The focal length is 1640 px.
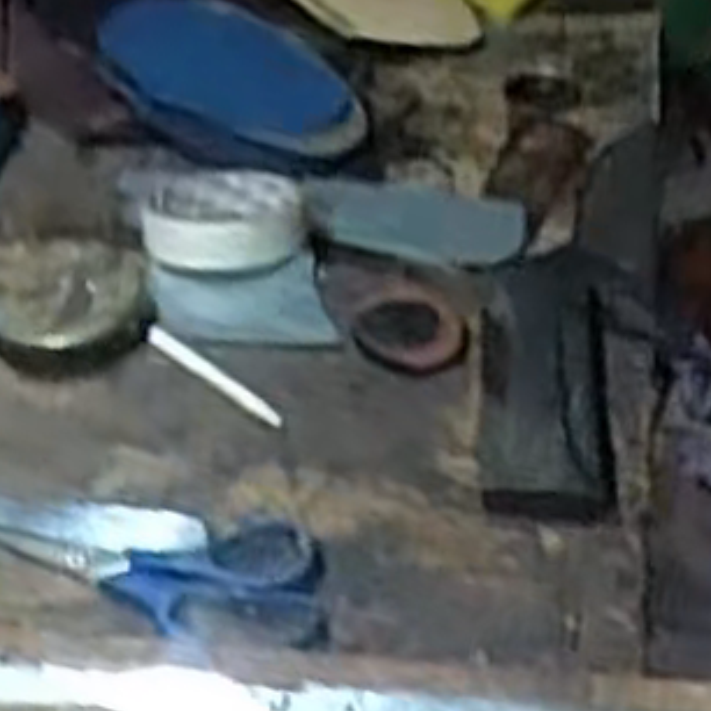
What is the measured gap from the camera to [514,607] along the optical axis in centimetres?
66.3

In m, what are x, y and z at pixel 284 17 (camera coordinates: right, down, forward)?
(-0.041, -0.197, 0.988)

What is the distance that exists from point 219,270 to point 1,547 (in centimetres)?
19.7

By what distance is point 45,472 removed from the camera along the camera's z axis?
732 millimetres

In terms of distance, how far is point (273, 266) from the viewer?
0.83 m

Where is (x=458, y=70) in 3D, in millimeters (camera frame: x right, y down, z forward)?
(62, -169, 1000)

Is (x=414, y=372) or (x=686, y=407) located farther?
(x=686, y=407)

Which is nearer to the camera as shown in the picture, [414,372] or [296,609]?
[296,609]

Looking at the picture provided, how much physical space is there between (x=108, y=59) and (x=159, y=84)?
0.126 feet

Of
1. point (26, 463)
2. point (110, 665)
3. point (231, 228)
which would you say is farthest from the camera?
point (231, 228)

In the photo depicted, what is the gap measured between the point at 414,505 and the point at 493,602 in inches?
2.48

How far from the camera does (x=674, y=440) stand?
115.3 centimetres

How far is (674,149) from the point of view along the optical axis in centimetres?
114.0

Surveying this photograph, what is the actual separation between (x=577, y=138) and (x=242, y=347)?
26.5cm

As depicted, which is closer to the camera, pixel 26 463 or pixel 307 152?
pixel 26 463

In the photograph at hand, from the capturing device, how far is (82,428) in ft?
2.46

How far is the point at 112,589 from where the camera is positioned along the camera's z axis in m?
0.68

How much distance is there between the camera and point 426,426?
740mm

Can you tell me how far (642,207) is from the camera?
898 mm

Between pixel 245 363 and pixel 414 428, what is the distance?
3.63 inches

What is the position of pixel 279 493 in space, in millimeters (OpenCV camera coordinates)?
(-33, 60, 712)

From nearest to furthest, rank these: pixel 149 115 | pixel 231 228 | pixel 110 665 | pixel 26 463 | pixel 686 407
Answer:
pixel 110 665 → pixel 26 463 → pixel 231 228 → pixel 149 115 → pixel 686 407

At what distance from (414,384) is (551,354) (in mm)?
65
